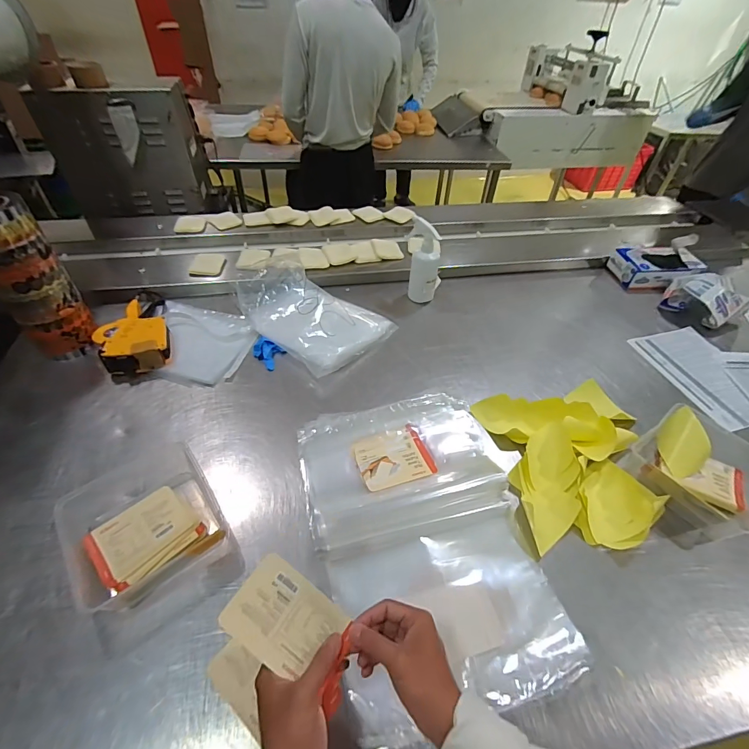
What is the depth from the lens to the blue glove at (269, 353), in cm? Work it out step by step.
Edges: (259, 336), (284, 354)
Actual size across the line of sight ≈ 7.1 cm
Size in the image = √((284 − 259)² + (354 − 336)²) = 31 px
Focal length ≈ 390 px
Depth = focal length × actual size / size in the image = 390 × 7.1 / 31 = 89.3 cm
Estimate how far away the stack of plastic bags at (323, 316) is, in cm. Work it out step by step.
Edges: (238, 280), (362, 355)
Actual size across the line of sight ≈ 36.3 cm
Size in the image = √((362 − 238)² + (355 − 280)²) = 145 px
Depth = focal length × actual size / size in the image = 390 × 36.3 / 145 = 97.6 cm
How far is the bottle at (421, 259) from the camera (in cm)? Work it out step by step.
Edges: (422, 217), (422, 304)
Actual size across the line of sight ≈ 22.8 cm
Size in the image = 304 − 217 = 87 px
Depth = focal length × actual size / size in the image = 390 × 22.8 / 87 = 102.2 cm
